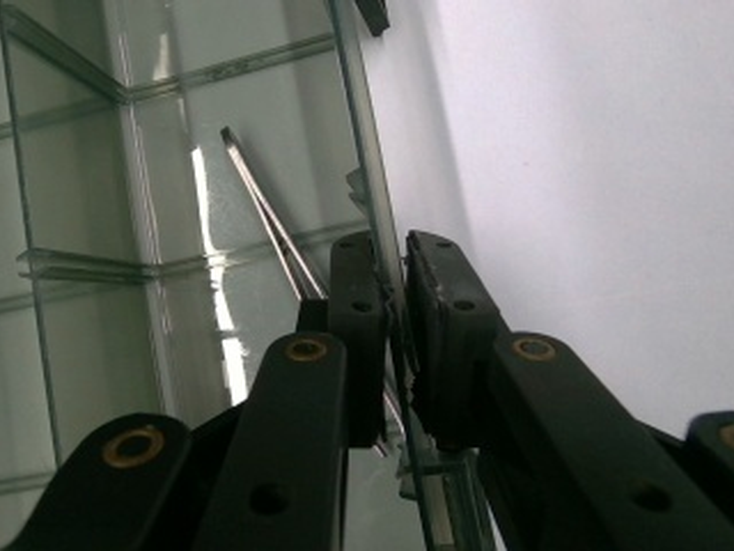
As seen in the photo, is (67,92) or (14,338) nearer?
(67,92)

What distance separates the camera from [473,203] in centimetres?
12.1

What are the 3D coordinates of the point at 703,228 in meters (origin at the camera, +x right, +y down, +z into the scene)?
(0.076, -0.011, 0.114)

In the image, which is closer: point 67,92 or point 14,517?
point 67,92

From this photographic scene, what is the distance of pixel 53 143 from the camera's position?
103mm

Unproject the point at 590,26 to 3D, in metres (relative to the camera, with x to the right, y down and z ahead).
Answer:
(0.053, -0.060, 0.119)

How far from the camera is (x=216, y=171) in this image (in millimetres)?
129

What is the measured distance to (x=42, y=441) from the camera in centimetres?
13.2

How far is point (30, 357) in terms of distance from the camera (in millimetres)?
133

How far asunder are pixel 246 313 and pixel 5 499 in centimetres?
8.5

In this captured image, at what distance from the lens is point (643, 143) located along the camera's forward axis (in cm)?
11.6

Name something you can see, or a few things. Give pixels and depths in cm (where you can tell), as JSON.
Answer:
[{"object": "clear wall", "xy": [365, 173]}, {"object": "thin metal rod", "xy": [267, 216], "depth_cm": 12.6}]

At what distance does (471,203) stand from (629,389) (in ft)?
0.18

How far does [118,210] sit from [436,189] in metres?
0.08

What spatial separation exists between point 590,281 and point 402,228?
0.150ft

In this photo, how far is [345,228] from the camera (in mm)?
124

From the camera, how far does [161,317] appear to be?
127 millimetres
